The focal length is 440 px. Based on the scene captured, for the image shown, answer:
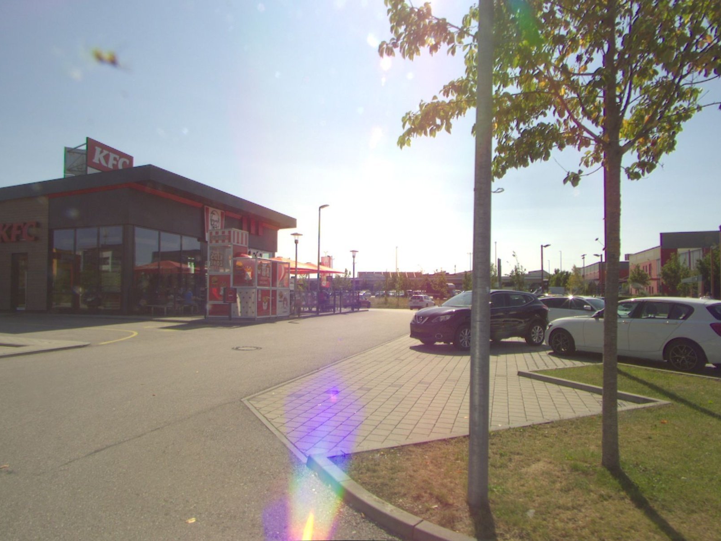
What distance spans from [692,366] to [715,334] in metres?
0.71

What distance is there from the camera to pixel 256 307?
18.1 meters

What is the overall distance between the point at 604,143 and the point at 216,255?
58.9ft

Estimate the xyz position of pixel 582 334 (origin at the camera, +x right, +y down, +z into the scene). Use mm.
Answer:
(5243, 1467, 10617)

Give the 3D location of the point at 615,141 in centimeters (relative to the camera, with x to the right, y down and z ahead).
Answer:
(202, -98, 360)

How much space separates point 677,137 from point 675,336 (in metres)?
6.76

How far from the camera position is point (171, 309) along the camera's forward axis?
20.5 meters

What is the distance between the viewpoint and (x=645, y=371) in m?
8.77

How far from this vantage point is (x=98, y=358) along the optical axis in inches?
352

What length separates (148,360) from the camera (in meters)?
8.87

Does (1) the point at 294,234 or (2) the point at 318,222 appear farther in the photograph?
(2) the point at 318,222

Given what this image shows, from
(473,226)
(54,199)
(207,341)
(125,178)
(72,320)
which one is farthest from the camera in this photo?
(54,199)

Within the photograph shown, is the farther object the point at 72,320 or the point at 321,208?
the point at 321,208

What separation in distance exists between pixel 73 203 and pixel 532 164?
915 inches

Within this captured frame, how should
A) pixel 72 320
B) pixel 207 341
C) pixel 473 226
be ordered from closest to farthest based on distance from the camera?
pixel 473 226, pixel 207 341, pixel 72 320

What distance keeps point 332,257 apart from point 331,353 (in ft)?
162

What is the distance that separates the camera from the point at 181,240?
926 inches

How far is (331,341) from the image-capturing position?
1338 centimetres

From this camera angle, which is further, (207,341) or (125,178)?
(125,178)

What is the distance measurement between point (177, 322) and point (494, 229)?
17077 millimetres

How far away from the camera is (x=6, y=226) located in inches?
880

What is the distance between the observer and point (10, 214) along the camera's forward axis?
22.6 m

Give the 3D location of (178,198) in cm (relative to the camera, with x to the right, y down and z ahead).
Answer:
(-962, -366, 2311)
